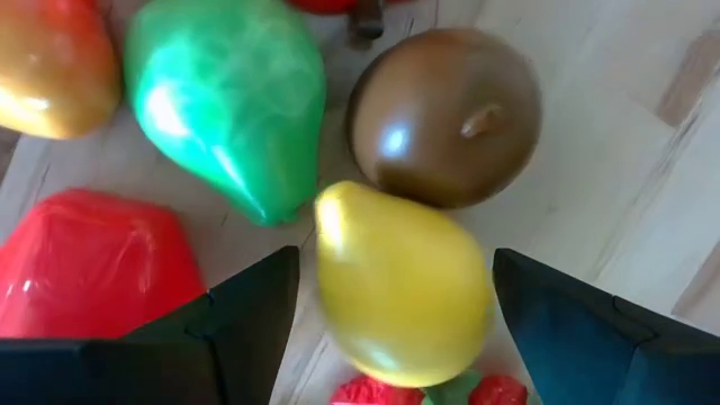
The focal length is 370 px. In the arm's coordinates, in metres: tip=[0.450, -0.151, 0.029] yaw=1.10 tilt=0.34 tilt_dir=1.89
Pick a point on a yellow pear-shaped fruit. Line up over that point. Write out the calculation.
Yellow pear-shaped fruit: at (399, 281)
Where the gripper would land: (396, 269)
Error right in the picture ≈ -0.009 m
Error up in the picture ≈ 0.006 m (as if seen from straight overhead; perspective puts the point's pixel below the landing spot)
Picture right, in the arm's axes = (cos(yaw), sin(yaw)) = (cos(1.10), sin(1.10)) = (0.454, 0.891)
Picture up, in the arm's axes = (-sin(yaw), cos(yaw)) = (-0.891, 0.454)
Move = error right × picture right + error up × picture up = -0.009 × (0.454, 0.891) + 0.006 × (-0.891, 0.454) = (-0.009, -0.005) m
Target = tip + move = (0.450, -0.151) + (-0.009, -0.005) = (0.441, -0.156) m
Length of the move = √((-0.009)² + (-0.005)²) = 0.010 m
Already lined up (within 0.02 m)? 0.010 < 0.02, so yes
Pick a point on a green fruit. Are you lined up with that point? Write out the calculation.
Green fruit: at (231, 101)
Where the gripper would land: (396, 269)
Error right in the picture ≈ -0.044 m
Error up in the picture ≈ 0.044 m
Picture right, in the arm's axes = (cos(yaw), sin(yaw)) = (cos(1.10), sin(1.10)) = (0.454, 0.891)
Picture up, in the arm's axes = (-sin(yaw), cos(yaw)) = (-0.891, 0.454)
Move = error right × picture right + error up × picture up = -0.044 × (0.454, 0.891) + 0.044 × (-0.891, 0.454) = (-0.059, -0.019) m
Target = tip + move = (0.450, -0.151) + (-0.059, -0.019) = (0.391, -0.170) m
Length of the move = √((-0.059)² + (-0.019)²) = 0.062 m
Lined up (within 0.02 m)? 0.062 ≥ 0.02, so no
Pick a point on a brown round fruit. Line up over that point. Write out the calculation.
Brown round fruit: at (446, 113)
Where the gripper would land: (396, 269)
Error right in the picture ≈ 0.000 m
Error up in the picture ≈ 0.042 m
Picture right, in the arm's axes = (cos(yaw), sin(yaw)) = (cos(1.10), sin(1.10)) = (0.454, 0.891)
Picture up, in the arm's axes = (-sin(yaw), cos(yaw)) = (-0.891, 0.454)
Move = error right × picture right + error up × picture up = 0.000 × (0.454, 0.891) + 0.042 × (-0.891, 0.454) = (-0.037, 0.019) m
Target = tip + move = (0.450, -0.151) + (-0.037, 0.019) = (0.413, -0.132) m
Length of the move = √((-0.037)² + 0.019²) = 0.042 m
Already lined up (within 0.02 m)? 0.042 ≥ 0.02, so no
